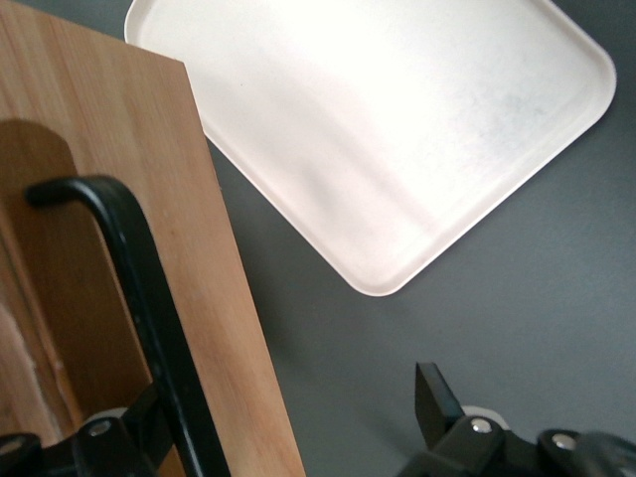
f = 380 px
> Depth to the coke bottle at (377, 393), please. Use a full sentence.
I'd need a view that shows the coke bottle, and this one doesn't.
> Where in the image do you see the dark bar handle, and how far from the camera (in millimetres)?
(149, 328), 108 mm
> Find the depth of the pale tray at (397, 130). Tell me briefly.
Looks like 330 mm.
